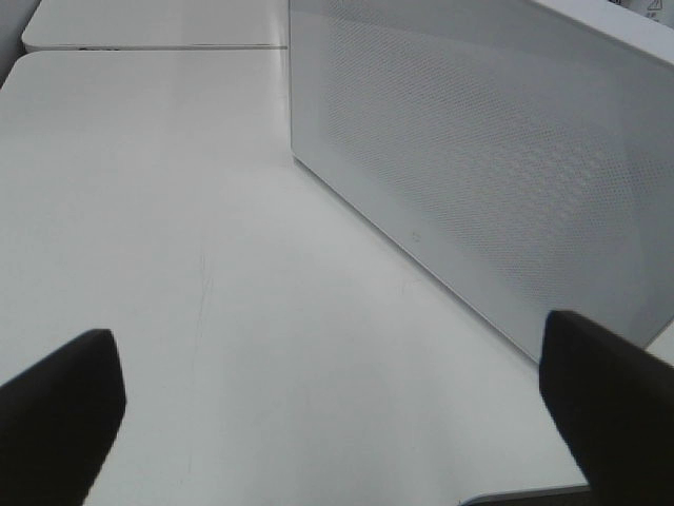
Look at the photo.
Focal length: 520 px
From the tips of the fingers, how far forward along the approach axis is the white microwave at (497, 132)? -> 22.6 cm
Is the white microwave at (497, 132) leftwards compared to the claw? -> nope
